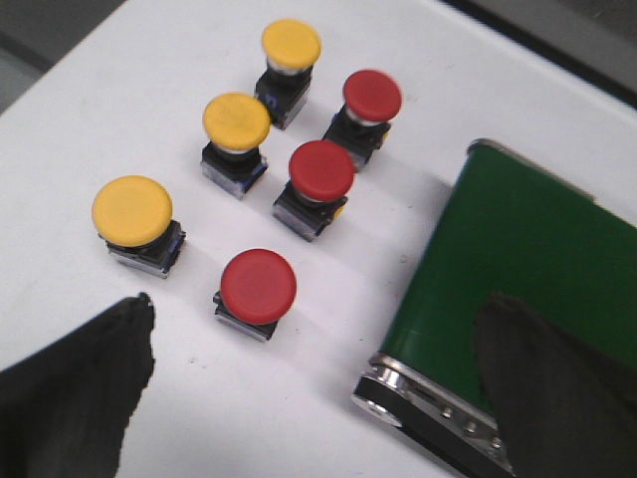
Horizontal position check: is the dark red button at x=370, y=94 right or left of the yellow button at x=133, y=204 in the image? Right.
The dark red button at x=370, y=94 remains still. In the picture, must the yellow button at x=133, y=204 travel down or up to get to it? Up.
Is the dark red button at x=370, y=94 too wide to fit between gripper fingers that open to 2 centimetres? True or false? True.
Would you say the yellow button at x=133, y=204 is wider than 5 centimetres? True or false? False.
